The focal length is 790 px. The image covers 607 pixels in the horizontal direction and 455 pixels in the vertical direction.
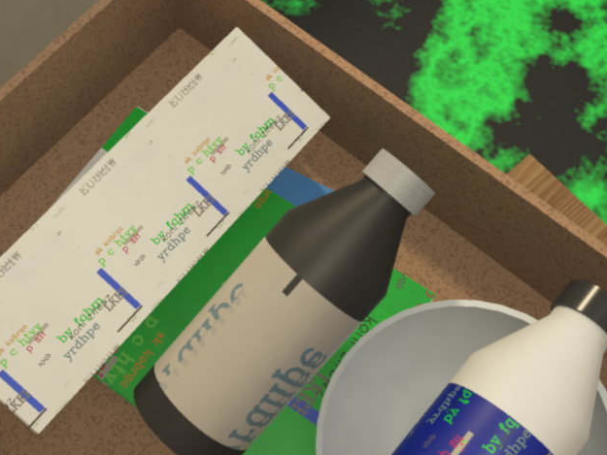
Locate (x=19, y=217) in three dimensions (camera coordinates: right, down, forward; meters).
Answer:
(-0.159, -0.005, 0.437)

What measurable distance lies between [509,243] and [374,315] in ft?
0.27

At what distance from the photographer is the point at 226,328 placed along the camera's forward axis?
0.33 meters

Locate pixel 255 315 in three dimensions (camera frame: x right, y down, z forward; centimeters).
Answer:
(-2.0, 3.6, 32.6)

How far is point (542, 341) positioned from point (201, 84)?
196mm

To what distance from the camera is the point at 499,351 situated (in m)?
0.33

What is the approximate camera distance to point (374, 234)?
0.33 metres

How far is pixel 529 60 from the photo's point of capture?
509 mm

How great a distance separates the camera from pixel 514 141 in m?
0.49

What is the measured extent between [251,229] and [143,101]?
0.11 meters

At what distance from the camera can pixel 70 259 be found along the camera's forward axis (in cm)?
35.3

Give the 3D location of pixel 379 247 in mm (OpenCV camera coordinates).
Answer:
(31, 8, 331)

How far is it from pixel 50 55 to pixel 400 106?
178mm

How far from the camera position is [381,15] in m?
0.51

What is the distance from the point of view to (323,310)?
1.067 feet

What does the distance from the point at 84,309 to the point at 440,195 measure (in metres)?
0.20

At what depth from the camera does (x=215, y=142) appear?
38.4 centimetres
